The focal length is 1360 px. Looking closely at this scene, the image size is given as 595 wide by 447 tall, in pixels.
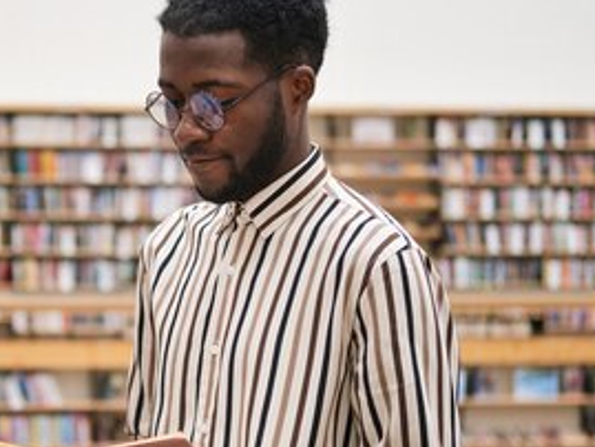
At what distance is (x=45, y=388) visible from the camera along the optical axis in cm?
819

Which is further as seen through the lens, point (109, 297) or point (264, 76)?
point (109, 297)

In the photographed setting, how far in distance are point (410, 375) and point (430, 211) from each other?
7.95 meters

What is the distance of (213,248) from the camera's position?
180 centimetres

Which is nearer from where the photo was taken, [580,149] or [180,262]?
[180,262]

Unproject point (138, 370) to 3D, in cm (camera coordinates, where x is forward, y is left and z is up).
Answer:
(194, 23, -21)

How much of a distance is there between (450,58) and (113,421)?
3534 millimetres

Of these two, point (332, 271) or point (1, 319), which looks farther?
point (1, 319)

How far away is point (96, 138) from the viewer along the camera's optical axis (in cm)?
885

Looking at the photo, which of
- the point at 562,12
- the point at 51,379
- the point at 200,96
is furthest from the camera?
the point at 562,12

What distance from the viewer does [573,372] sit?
29.9 feet

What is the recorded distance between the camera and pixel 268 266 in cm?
171

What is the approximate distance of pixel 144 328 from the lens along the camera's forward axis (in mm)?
1895

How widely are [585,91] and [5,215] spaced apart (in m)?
4.21

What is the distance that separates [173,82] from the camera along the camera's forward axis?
5.46 feet

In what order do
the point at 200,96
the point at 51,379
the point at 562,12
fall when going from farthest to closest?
the point at 562,12, the point at 51,379, the point at 200,96

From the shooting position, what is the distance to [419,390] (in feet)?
5.11

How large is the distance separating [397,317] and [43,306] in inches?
245

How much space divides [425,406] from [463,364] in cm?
705

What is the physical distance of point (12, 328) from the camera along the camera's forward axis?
8553 mm

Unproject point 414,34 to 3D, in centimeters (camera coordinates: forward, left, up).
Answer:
(969, -81, 133)

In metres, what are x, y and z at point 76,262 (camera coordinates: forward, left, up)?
(8.87, 1.46, -0.26)

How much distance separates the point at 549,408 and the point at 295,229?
7845 millimetres
